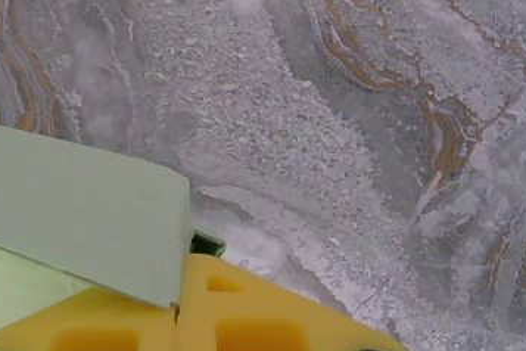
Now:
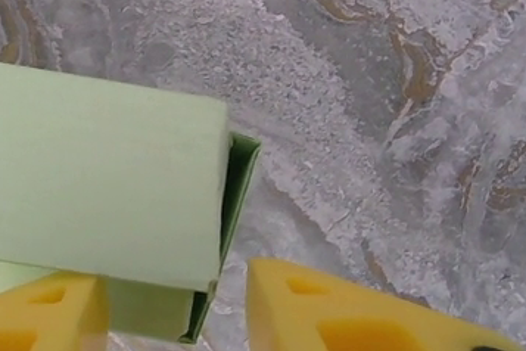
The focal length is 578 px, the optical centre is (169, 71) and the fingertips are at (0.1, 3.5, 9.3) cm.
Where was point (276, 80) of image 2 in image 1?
[302, 151]
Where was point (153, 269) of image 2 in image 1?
out of view
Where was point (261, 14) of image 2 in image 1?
[287, 80]
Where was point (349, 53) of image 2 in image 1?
[378, 123]
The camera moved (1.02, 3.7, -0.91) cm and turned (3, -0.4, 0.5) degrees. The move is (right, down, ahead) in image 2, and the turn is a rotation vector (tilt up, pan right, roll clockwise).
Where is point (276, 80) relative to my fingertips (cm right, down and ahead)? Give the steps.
Same point in image 1: (302, 151)
Lens distortion: small
Corrected for the turn = (302, 151) rotated by (-3, 0.4, -0.5) degrees = (308, 181)
Shift in y = 181 - 80 = 101 px
Pixels from centre = 181 - 71 = 110 px
Depth = (focal length · move down - pixels from centre · move ahead) / shift = (578 · 3.7 - 110 · (-0.91)) / 101 = (2138.6 - (-100.1)) / 101 = 2238.7 / 101 = 22.2 cm
Right of the camera = (x - centre x) · depth / focal length = (276 - 169) · 22.2 / 578 = 4.1 cm
Down from the camera = (y - centre y) · depth / focal length = (80 - 71) · 22.2 / 578 = 0.3 cm
Offset = (right, down, depth) - fingertips = (4.1, 0.3, 22.2) - (0.1, 3.5, 9.3) = (4.0, -3.2, 12.9) cm
Between the fingers? no
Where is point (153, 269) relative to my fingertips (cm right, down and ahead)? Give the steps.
Same point in image 1: out of view, so can't triangulate
Depth by eye ≈ 8.5 cm
Right of the camera = (x - centre x) · depth / focal length = (153 - 169) · 8.5 / 578 = -0.2 cm
Down from the camera = (y - centre y) · depth / focal length = (269 - 71) · 8.5 / 578 = 2.9 cm
Offset = (right, down, depth) - fingertips = (-0.2, 2.9, 8.5) - (0.1, 3.5, 9.3) = (-0.3, -0.6, -0.8) cm
Between the fingers? yes
